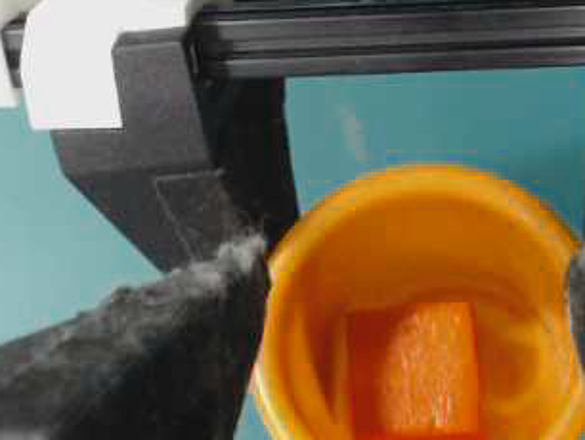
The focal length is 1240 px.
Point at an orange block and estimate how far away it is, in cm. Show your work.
Position in the image: (415, 387)
Opposite edges: (348, 383), (476, 373)
Span in pixels = sqrt((476 - 348)**2 + (383 - 373)**2) = 128 px
Physical span ~ 1.8 cm
Distance = focal length * physical span / span in pixels = 1240 * 1.8 / 128 = 17.4 cm
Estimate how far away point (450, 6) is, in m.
0.151
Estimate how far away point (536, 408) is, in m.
0.166
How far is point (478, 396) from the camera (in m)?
0.165
